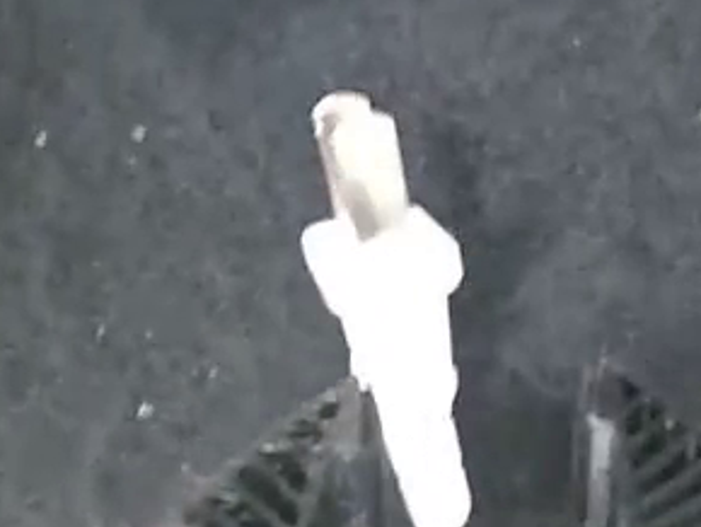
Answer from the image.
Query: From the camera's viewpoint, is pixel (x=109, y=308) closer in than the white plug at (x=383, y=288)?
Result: no
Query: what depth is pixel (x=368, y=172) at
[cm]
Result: ~11.3 cm
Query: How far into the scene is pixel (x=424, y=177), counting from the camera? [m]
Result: ~0.132 m
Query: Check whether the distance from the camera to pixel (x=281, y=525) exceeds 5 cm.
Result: yes
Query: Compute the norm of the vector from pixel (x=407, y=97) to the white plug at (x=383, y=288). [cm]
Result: ~2.6 cm
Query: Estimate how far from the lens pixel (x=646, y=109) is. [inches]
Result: ~5.0 in
